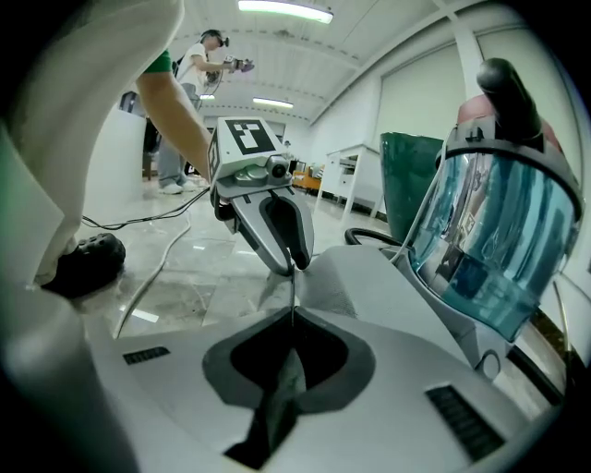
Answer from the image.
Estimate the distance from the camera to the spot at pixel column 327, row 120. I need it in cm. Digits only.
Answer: 325.7
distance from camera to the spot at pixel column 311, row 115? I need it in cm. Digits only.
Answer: 409.2
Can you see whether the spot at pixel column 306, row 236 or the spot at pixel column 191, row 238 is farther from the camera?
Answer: spot at pixel column 191, row 238
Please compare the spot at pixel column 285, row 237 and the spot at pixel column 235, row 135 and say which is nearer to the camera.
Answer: spot at pixel column 235, row 135
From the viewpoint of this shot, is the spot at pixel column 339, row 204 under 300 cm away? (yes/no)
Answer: yes
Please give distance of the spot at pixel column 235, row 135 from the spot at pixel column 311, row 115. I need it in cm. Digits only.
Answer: 597.8
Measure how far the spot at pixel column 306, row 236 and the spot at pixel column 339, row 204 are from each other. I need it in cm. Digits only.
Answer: 214.1
